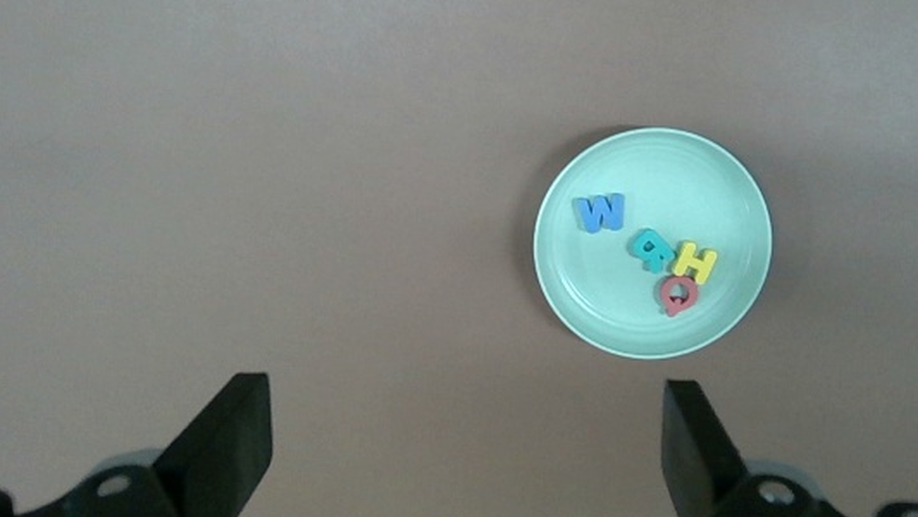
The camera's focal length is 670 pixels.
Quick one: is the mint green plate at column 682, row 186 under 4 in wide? No.
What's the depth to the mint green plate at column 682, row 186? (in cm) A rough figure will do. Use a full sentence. Seen from the camera, the mint green plate at column 682, row 186 lies at a depth of 58 cm.
